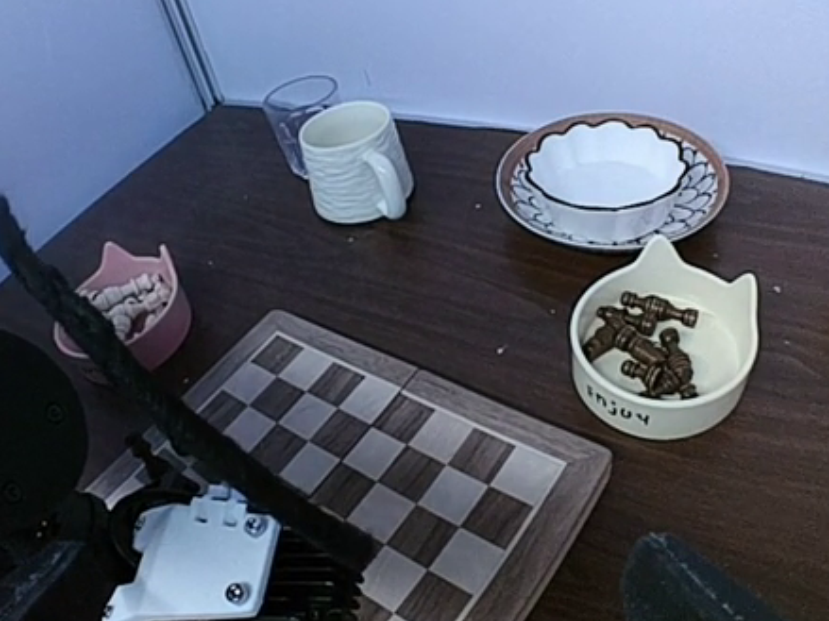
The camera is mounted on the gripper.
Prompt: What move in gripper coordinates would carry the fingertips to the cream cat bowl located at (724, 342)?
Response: right: 25.0 centimetres / down: 12.9 centimetres / forward: 26.3 centimetres

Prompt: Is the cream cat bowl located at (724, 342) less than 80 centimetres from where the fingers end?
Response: yes

